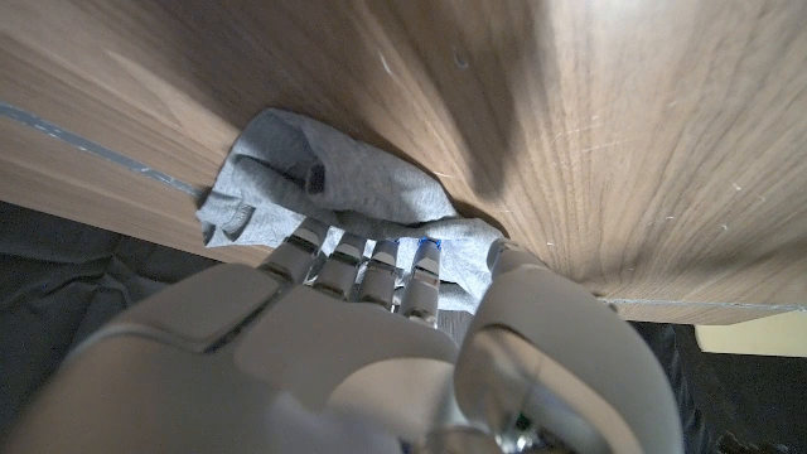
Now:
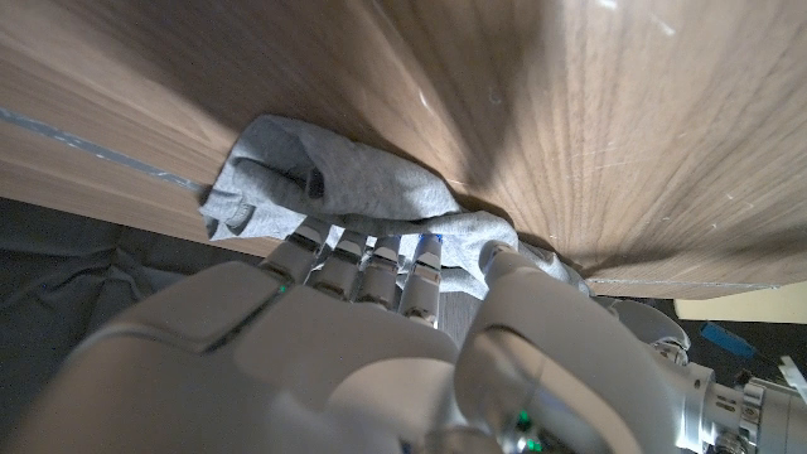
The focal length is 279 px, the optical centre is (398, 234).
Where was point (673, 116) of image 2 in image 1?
[658, 79]
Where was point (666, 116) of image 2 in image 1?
[650, 79]
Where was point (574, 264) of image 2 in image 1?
[578, 279]
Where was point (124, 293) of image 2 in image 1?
[115, 302]
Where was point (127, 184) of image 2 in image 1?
[115, 182]
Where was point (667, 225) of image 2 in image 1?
[672, 226]
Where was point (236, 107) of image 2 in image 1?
[202, 82]
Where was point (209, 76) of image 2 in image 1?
[170, 43]
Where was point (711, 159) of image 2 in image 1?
[709, 137]
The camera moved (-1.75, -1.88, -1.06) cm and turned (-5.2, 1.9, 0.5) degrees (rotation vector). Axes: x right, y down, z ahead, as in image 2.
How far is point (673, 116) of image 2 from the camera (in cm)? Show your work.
Same point in image 1: (658, 79)
Lens distortion: small, but non-square pixels can throw off triangulation
Depth ~ 10.8 cm
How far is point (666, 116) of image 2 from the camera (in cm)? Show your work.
Same point in image 1: (650, 79)
Lens distortion: small, but non-square pixels can throw off triangulation
Depth ~ 10.9 cm
